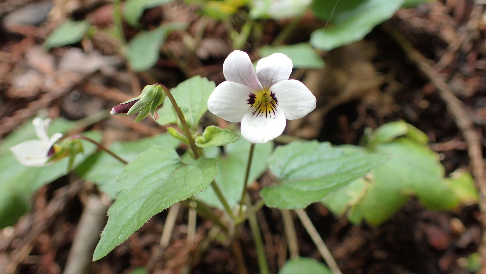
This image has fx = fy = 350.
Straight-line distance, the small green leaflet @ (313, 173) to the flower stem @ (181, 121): 1.3 inches.
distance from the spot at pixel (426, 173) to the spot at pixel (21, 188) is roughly 5.0 inches
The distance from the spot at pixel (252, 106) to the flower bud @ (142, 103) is 0.8 inches.
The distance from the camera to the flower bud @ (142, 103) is 2.4 inches.
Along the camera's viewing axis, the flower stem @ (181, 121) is 2.7 inches out.
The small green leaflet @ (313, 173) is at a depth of 3.2 inches.
